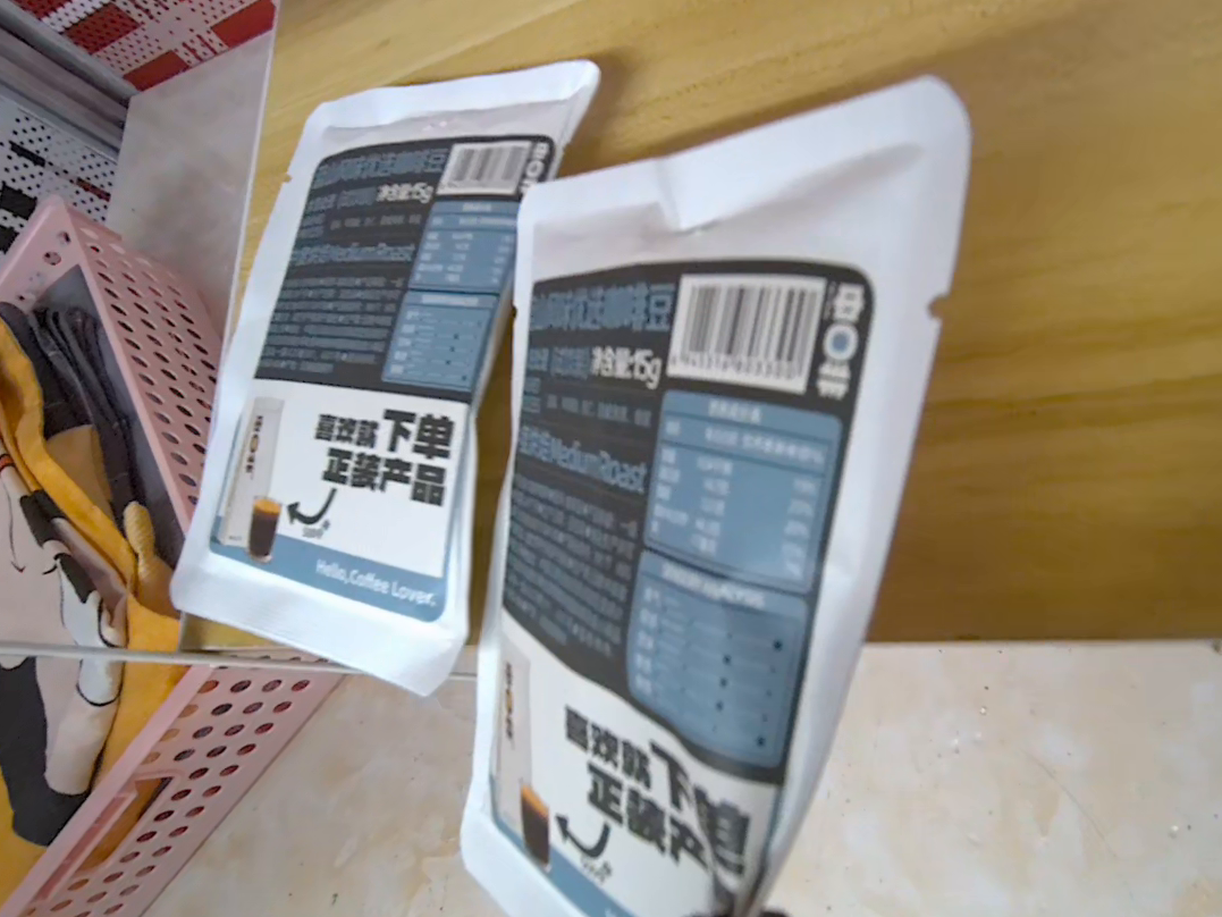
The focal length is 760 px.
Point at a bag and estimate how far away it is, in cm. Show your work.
Location: (328, 565)
Opposite edges: (309, 651), (442, 83)
Size in the image = √((442 − 309)² + (651 − 83)²) = 583 px
Actual size ≈ 12.6 cm
Distance from the camera = focal length × actual size / size in the image = 760 × 12.6 / 583 = 16.4 cm
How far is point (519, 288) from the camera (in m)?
0.133
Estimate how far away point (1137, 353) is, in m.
0.117
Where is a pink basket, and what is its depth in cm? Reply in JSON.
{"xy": [230, 716], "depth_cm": 35.7}
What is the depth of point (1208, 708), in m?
0.242
